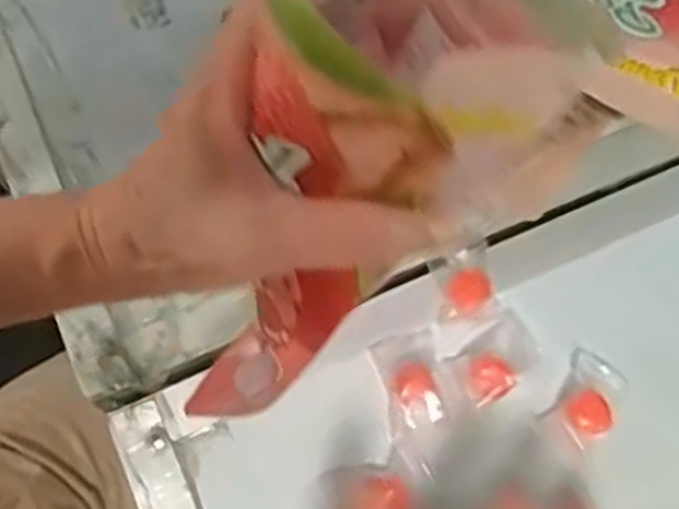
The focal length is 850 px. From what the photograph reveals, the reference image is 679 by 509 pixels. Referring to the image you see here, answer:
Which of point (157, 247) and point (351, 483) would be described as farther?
point (351, 483)

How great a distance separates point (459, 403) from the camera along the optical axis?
40.8 centimetres

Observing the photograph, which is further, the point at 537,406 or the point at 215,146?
the point at 537,406

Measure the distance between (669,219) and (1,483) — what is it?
1.324ft

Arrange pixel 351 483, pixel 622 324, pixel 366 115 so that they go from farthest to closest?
pixel 622 324
pixel 351 483
pixel 366 115

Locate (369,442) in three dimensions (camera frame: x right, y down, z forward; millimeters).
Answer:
(14, 90, 404)

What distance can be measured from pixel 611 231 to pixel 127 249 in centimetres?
28.4

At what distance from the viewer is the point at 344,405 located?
1.354ft

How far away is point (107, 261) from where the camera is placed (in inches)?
10.66

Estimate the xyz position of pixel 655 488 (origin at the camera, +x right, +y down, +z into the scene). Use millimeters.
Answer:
(152, 113, 408)

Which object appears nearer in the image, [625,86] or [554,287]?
[625,86]

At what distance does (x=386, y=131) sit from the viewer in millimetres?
212

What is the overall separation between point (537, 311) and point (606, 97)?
0.112m

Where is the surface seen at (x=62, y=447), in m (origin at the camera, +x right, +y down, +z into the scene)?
(-0.181, 0.126, 0.552)

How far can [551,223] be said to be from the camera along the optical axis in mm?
453

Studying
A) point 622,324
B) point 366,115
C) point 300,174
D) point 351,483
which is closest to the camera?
point 366,115

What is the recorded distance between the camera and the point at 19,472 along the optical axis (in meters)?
0.493

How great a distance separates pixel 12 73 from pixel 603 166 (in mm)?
327

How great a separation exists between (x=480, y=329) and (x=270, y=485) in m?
0.127

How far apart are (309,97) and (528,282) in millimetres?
254

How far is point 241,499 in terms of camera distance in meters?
0.397

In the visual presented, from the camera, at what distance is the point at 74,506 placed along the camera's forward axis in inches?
19.46

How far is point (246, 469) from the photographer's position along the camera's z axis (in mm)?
402
